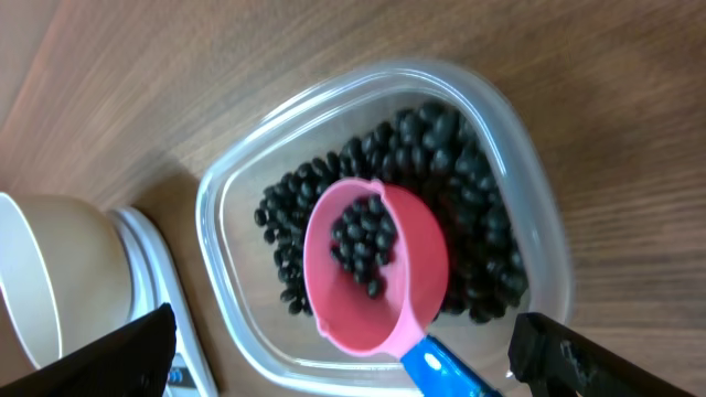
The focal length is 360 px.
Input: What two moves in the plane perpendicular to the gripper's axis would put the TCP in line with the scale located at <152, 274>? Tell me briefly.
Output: You'd move 18.6 cm left and 13.3 cm down.
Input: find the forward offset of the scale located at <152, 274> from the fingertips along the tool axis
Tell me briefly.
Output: 20.1 cm along the approach axis.
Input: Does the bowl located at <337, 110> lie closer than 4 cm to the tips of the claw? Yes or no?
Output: No.
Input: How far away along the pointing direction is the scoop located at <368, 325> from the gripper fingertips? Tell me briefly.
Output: 5.4 cm from the fingertips.
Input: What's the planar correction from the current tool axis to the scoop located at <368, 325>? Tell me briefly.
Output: Move 0.9 cm right and 5.2 cm down.
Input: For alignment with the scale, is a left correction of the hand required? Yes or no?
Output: Yes.
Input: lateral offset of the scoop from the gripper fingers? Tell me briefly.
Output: It's 0.9 cm right.
